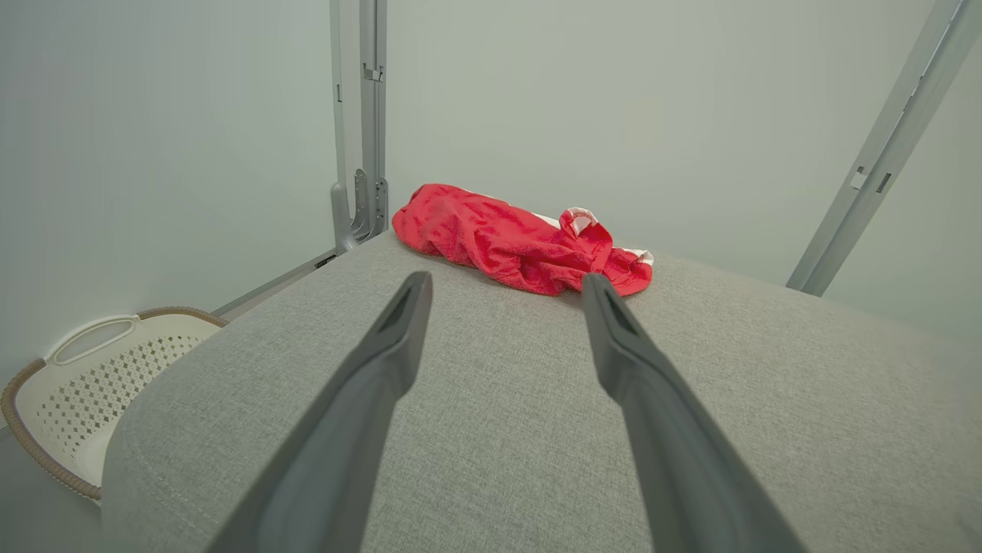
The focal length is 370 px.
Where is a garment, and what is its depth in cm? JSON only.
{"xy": [514, 242], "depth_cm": 37.4}
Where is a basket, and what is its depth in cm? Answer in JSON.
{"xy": [92, 376], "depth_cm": 53.4}
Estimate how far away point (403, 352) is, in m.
0.081
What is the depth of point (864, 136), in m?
0.602
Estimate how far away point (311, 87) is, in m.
0.750
